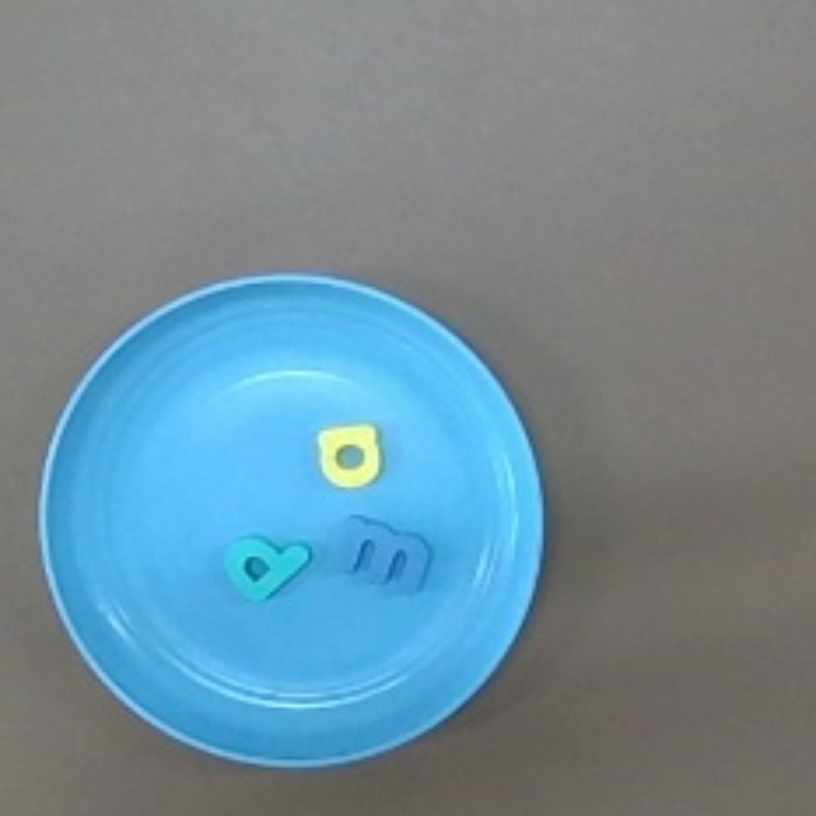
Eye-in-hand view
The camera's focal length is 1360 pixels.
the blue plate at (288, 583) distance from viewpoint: 0.55 m
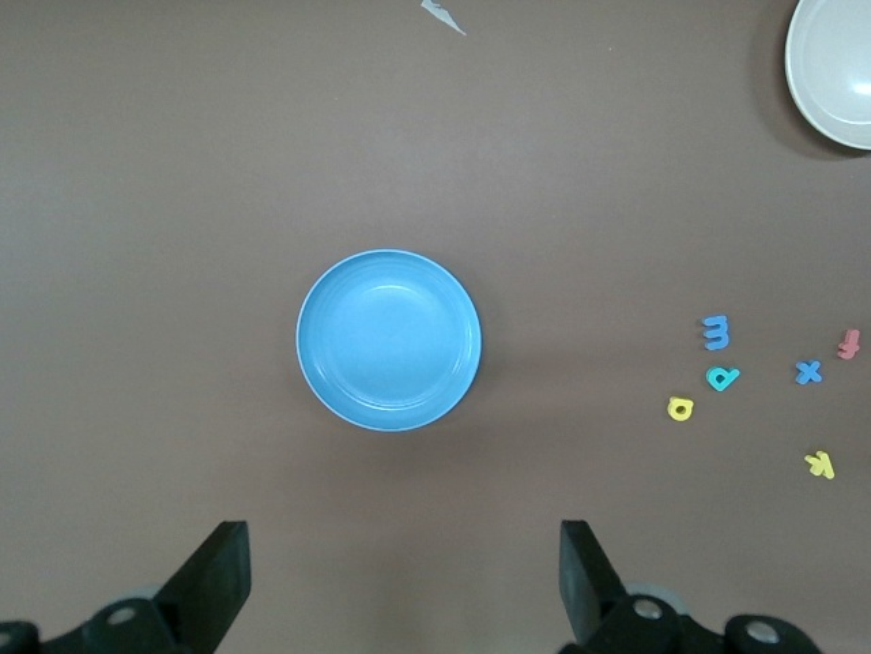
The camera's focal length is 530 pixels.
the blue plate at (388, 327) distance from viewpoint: 0.58 m
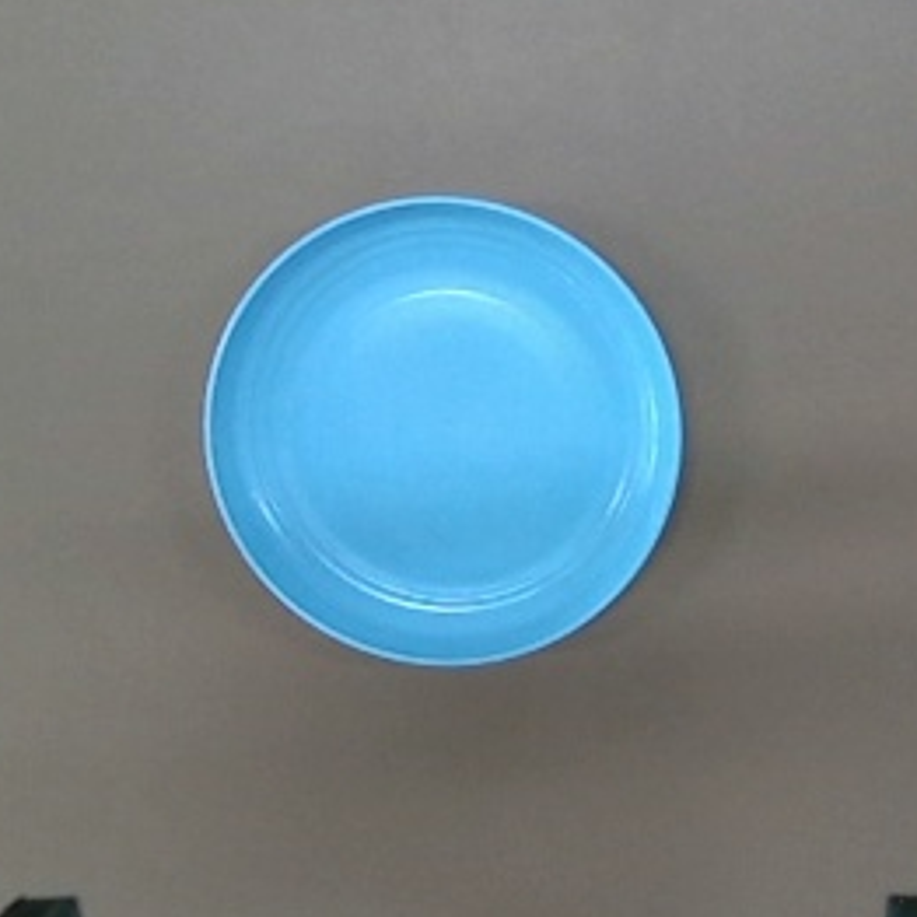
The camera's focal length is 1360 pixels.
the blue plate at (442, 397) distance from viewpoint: 0.58 m
